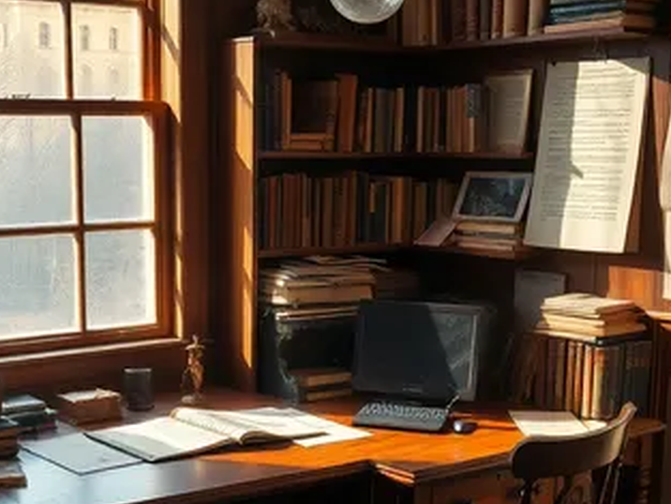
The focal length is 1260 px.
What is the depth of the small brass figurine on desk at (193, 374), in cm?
361.7
